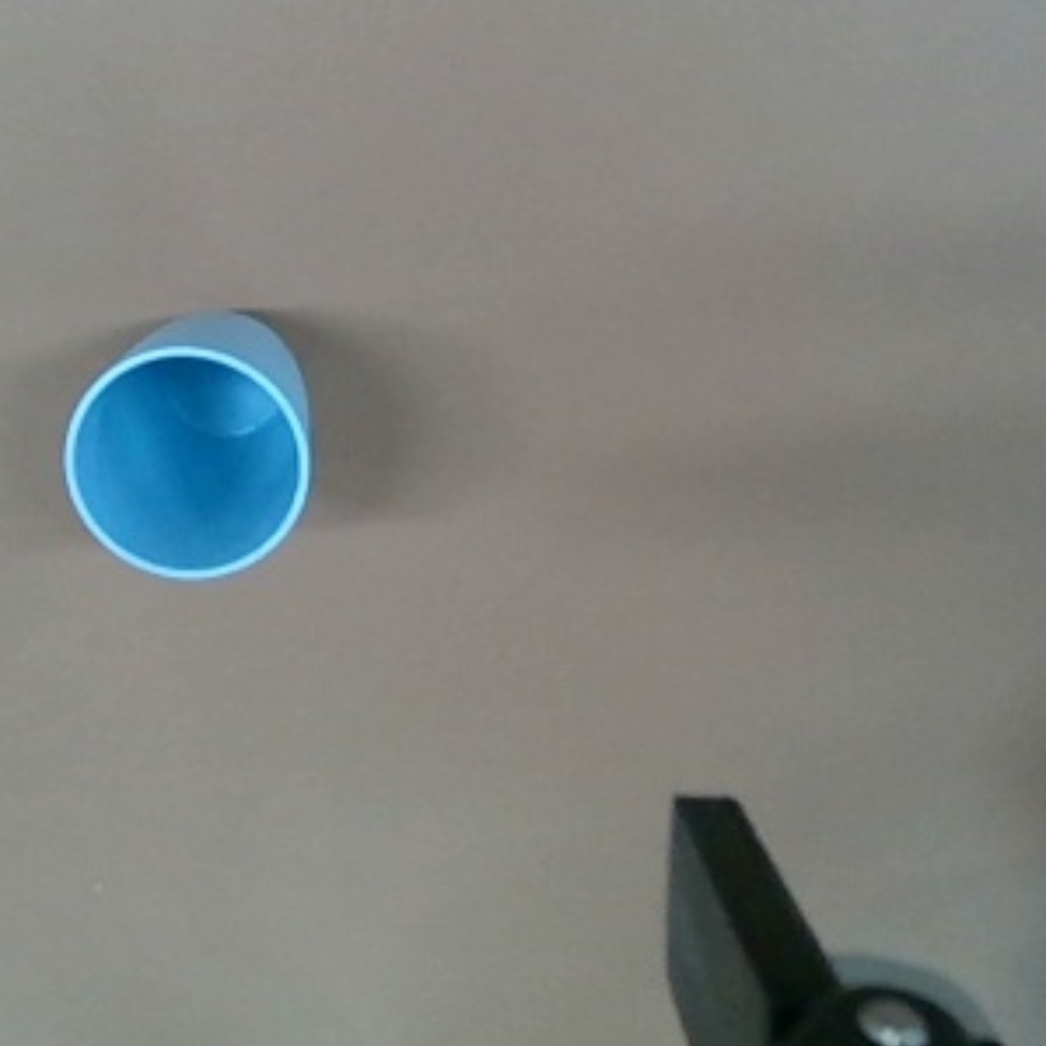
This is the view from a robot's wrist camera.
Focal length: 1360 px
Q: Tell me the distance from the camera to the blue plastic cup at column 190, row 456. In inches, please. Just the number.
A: 20.0
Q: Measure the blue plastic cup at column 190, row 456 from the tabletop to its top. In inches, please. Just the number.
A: 4.0
